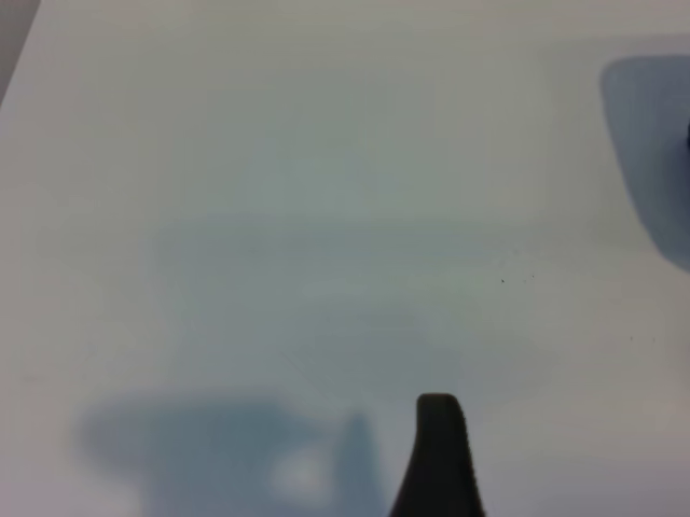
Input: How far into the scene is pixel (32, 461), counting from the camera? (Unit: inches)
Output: About 10.6 inches.
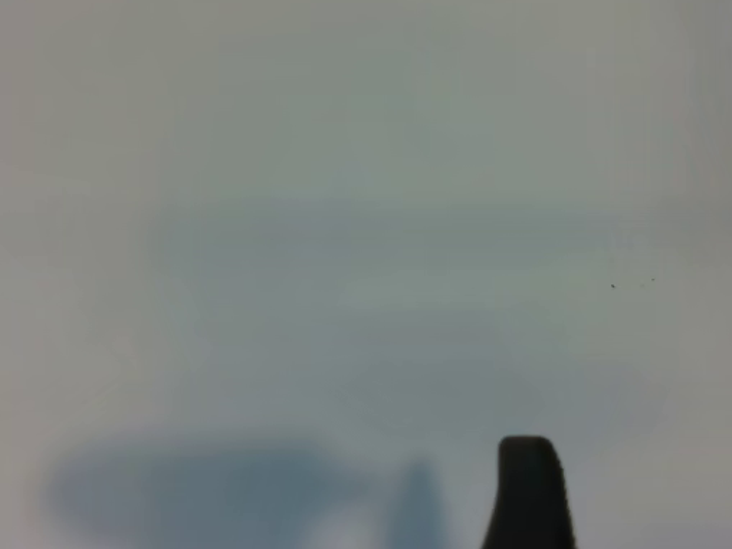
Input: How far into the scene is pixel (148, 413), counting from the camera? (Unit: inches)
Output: About 11.8 inches.
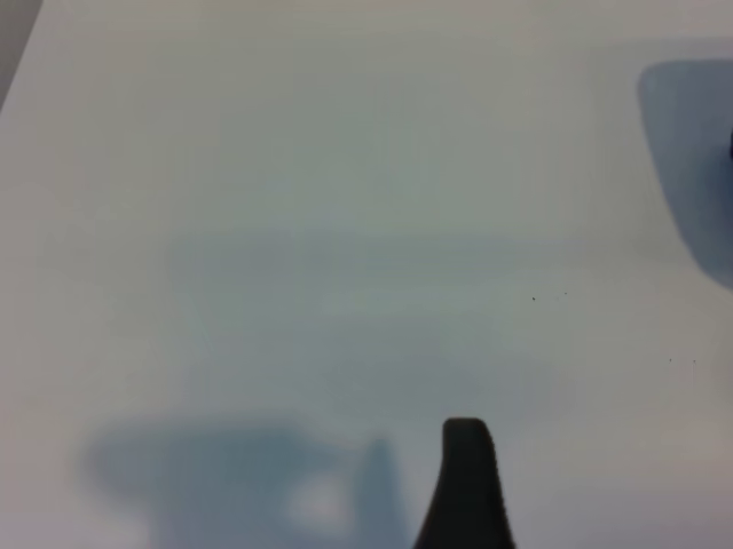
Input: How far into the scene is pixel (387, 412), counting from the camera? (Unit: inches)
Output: About 11.4 inches.
